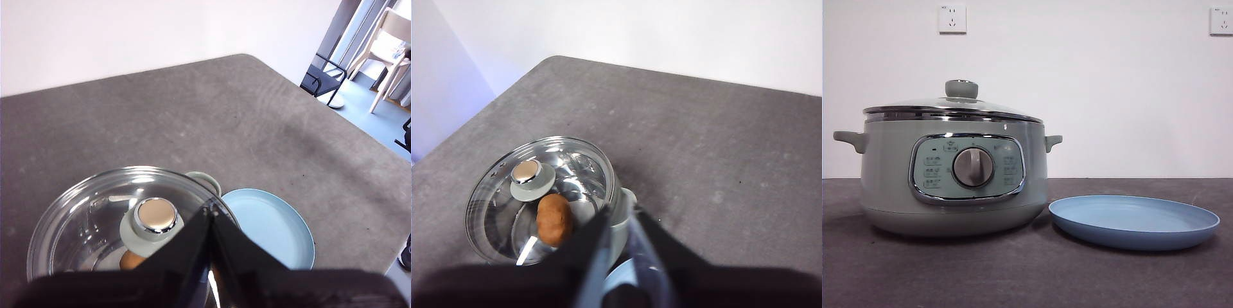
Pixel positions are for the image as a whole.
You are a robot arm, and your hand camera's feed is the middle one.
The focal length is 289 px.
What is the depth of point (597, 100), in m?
0.834
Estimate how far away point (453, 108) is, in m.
1.440
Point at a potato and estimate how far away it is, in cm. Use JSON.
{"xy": [553, 218], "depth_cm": 46.4}
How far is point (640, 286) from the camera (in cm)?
10.5
